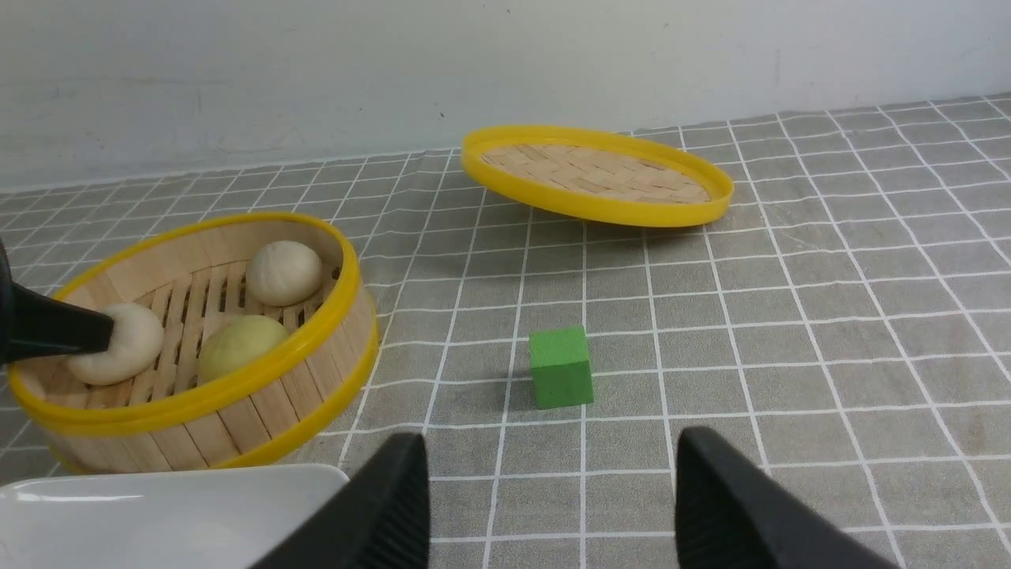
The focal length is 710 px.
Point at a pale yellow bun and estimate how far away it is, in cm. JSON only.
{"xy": [238, 348], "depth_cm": 42.2}
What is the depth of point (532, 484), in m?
0.387
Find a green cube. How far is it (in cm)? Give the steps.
Pixel: (561, 368)
Endpoints: (556, 330), (565, 406)
Apparent size = √((565 - 556)² + (406 - 330)²) = 77 px
True size ≈ 4.6 cm
Depth = focal length · true size / apparent size = 710 · 4.6 / 77 = 42.4 cm
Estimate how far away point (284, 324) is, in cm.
49.5
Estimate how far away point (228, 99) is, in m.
0.772
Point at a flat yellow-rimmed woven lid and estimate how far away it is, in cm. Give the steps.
Pixel: (596, 173)
Endpoints: (462, 156), (730, 195)
Apparent size = √((730 - 462)² + (195 - 156)²) = 271 px
True size ≈ 22.0 cm
Depth = focal length · true size / apparent size = 710 · 22.0 / 271 = 57.6 cm
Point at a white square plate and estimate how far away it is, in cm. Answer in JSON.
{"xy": [158, 505], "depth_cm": 39.7}
